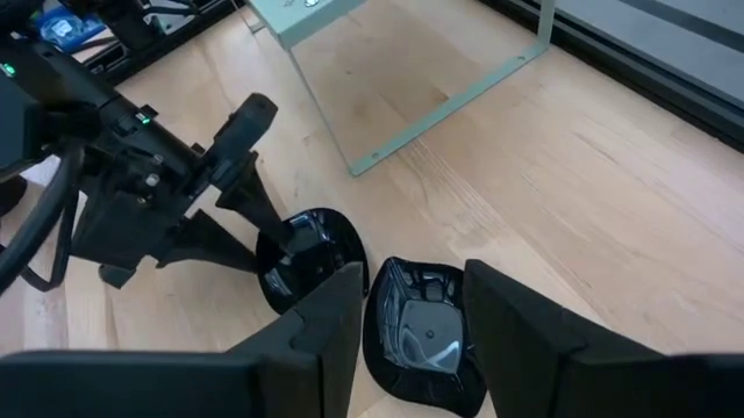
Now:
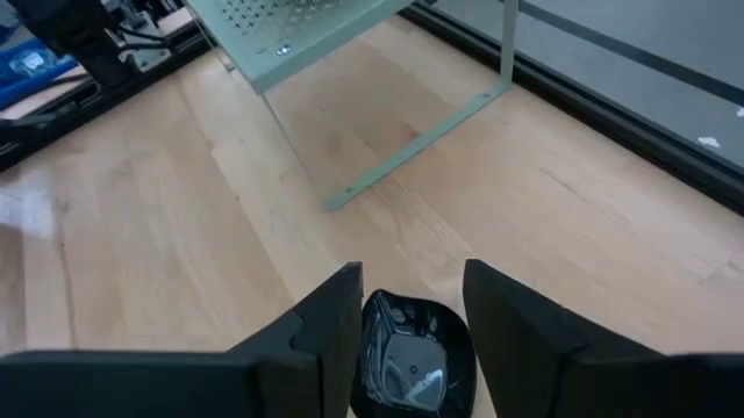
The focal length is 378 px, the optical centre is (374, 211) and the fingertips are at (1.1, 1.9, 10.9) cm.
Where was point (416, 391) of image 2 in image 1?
[432, 355]
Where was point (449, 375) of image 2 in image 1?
[466, 338]
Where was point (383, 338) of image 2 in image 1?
[399, 301]
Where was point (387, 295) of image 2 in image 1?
[403, 263]
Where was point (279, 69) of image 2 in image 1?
[307, 21]
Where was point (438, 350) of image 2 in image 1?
[456, 314]
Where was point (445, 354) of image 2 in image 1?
[462, 318]
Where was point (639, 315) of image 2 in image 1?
[680, 291]
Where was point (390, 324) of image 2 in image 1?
[404, 292]
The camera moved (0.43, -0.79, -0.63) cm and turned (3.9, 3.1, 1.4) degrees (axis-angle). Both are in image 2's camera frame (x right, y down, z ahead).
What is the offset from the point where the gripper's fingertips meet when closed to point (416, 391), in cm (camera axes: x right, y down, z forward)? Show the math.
In image 1: (432, 355)
Lens distortion: small
With the camera's turn undone = (432, 355) rotated by (-3.9, -3.1, -1.4) degrees = (416, 383)
Disparity in y = 383 - 391 = -8 px, too small to triangulate
Depth by eye ~ 23.4 cm
Right of the camera = (x - centre x) * depth / focal length = (416 - 374) * 23.4 / 378 = 2.6 cm
Down from the camera = (y - centre y) * depth / focal length = (391 - 211) * 23.4 / 378 = 11.1 cm
From the fingertips = (right, down, depth) - fingertips = (2.6, 11.1, 23.4) - (1.1, 1.9, 10.9) = (1.5, 9.2, 12.5) cm
Would the fingertips close on that exact spot? no
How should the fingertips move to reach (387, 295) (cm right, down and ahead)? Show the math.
In image 1: (403, 263)
Lens distortion: small
With the camera's turn undone = (403, 263) rotated by (-3.9, -3.1, -1.4) degrees = (384, 289)
Disparity in y = 289 - 295 = -6 px, too small to triangulate
Depth by eye ~ 27.0 cm
Right of the camera = (x - centre x) * depth / focal length = (387 - 374) * 27.0 / 378 = 0.9 cm
Down from the camera = (y - centre y) * depth / focal length = (295 - 211) * 27.0 / 378 = 6.0 cm
From the fingertips = (right, down, depth) - fingertips = (0.9, 6.0, 27.0) - (1.1, 1.9, 10.9) = (-0.2, 4.1, 16.1) cm
Would the fingertips close on that exact spot? no
